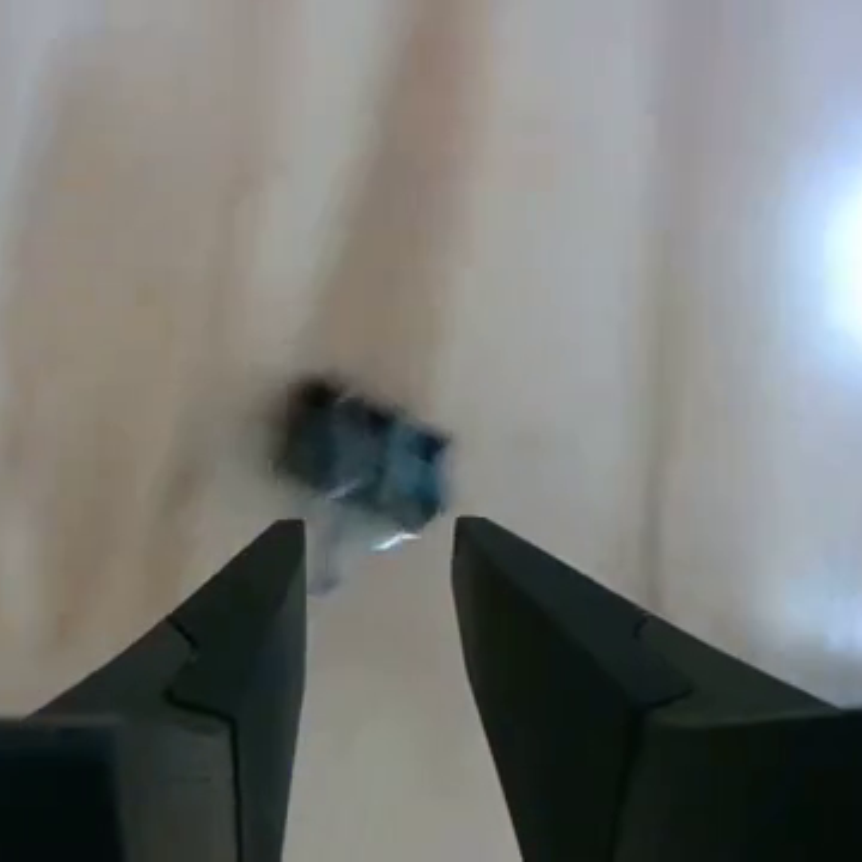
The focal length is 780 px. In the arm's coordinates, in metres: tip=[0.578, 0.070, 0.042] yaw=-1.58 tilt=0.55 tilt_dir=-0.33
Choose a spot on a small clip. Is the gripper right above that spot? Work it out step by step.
Small clip: pixel (362, 456)
Where the gripper would land: (327, 560)
Offset right in the picture ≈ 0.005 m
Offset up in the picture ≈ 0.020 m
Picture right, in the arm's axes = (cos(yaw), sin(yaw)) = (cos(-1.58), sin(-1.58)) = (-0.009, -1.000)
Picture up, in the arm's axes = (-sin(yaw), cos(yaw)) = (1.000, -0.009)
Move = offset right × picture right + offset up × picture up = 0.005 × (-0.009, -1.000) + 0.020 × (1.000, -0.009) = (0.020, -0.005) m
Target = tip + move = (0.578, 0.070) + (0.020, -0.005) = (0.598, 0.065) m
Distance to move = √(0.020² + (-0.005)²) = 0.021 m
Lined up (within 0.02 m)? 0.021 ≥ 0.02, so no
